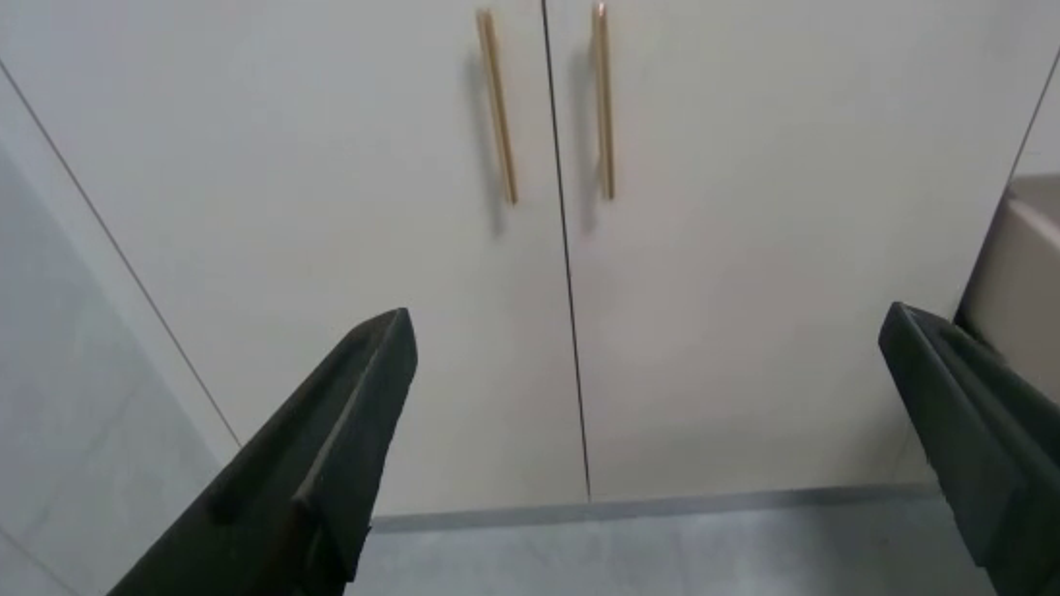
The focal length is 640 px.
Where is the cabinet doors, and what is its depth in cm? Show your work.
Pixel: (763, 233)
Edge pixels: (569, 250), (977, 250)
Size in the image = 977 - 569 = 408 px
True size: about 40.7 cm
Distance from the camera = focal length * true size / size in the image = 640 * 40.7 / 408 = 63.8 cm
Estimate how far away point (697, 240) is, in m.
0.60
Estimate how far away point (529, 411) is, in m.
0.74
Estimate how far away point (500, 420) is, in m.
0.75
